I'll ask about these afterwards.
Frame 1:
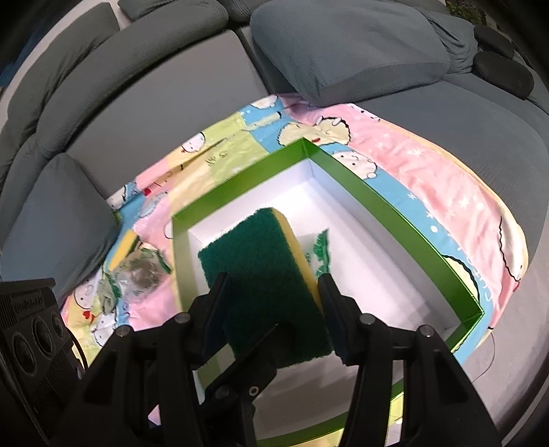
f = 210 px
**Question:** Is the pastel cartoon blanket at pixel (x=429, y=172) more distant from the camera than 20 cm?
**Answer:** Yes.

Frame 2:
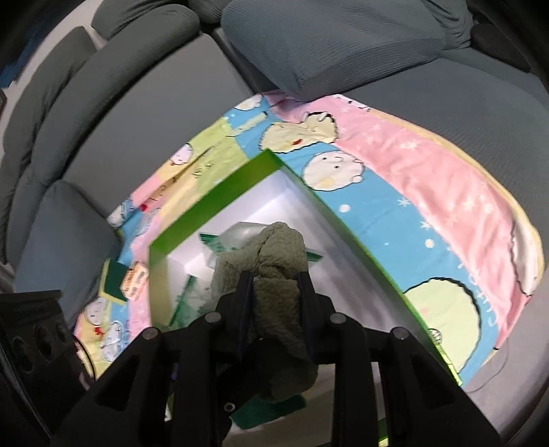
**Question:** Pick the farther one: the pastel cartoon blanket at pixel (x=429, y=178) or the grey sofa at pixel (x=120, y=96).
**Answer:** The grey sofa, it's more distant.

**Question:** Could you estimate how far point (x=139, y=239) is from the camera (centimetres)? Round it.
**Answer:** Its depth is about 44 cm.

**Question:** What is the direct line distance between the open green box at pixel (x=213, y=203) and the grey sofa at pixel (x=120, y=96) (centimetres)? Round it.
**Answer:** 52 cm or so.

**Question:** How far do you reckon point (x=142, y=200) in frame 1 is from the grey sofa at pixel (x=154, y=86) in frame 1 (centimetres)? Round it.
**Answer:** Roughly 34 cm in a straight line.

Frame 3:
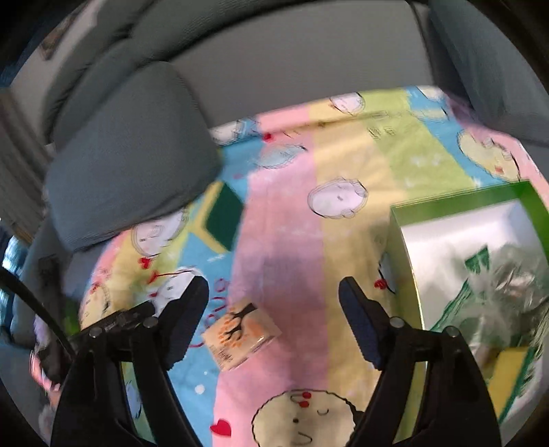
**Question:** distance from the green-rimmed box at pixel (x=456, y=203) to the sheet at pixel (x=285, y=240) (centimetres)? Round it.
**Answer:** I get 21 cm.

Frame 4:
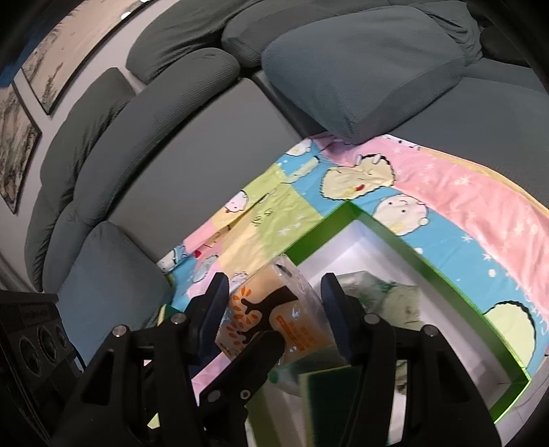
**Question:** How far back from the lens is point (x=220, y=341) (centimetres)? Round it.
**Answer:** Depth: 12 cm.

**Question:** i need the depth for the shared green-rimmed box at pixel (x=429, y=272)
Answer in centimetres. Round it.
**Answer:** 14 cm from the camera.

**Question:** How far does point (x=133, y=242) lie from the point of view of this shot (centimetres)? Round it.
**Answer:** Somewhere near 59 cm.

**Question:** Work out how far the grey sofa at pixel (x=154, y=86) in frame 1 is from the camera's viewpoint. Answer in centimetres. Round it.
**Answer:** I'd say 42 cm.

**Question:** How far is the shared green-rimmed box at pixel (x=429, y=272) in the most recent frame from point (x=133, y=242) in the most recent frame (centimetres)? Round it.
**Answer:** My estimate is 75 cm.

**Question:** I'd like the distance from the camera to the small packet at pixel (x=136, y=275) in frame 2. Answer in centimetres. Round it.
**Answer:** 33 cm or so.

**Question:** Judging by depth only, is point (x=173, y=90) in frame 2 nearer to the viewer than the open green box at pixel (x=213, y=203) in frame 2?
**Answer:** No.

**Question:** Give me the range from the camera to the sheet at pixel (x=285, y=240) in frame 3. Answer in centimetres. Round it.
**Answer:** It's about 27 cm away.

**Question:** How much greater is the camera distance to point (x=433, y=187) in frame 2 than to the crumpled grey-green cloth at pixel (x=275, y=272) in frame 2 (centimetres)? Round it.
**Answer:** Roughly 8 cm farther from the camera.

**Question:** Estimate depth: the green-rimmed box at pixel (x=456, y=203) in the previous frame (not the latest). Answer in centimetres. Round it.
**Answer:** I'd say 14 cm.

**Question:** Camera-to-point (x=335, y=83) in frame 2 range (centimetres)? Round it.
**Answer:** Point (x=335, y=83) in frame 2 sits about 37 cm away.

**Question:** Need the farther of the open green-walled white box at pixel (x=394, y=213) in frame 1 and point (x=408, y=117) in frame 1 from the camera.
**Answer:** Point (x=408, y=117) in frame 1, I'd say.

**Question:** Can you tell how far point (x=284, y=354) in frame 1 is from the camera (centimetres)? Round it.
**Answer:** It's 10 cm away.

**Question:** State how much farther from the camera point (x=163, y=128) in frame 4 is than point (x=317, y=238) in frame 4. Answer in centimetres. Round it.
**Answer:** Depth difference is 23 cm.

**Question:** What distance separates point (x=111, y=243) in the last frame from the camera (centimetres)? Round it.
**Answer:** It's roughly 46 cm from the lens.

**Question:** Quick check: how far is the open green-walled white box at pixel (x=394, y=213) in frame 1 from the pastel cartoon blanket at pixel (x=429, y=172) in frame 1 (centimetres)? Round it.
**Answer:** I'd say 19 cm.

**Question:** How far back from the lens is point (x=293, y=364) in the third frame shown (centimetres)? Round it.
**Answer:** Roughly 17 cm from the viewpoint.

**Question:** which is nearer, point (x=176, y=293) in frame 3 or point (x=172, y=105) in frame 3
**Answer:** The closer one is point (x=176, y=293) in frame 3.

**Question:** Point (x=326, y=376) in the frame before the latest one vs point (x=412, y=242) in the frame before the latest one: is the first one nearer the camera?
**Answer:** Yes.

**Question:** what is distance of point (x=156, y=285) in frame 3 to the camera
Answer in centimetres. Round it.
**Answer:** About 31 cm from the camera.

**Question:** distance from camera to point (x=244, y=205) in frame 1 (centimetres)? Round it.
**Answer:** 29 cm, roughly.

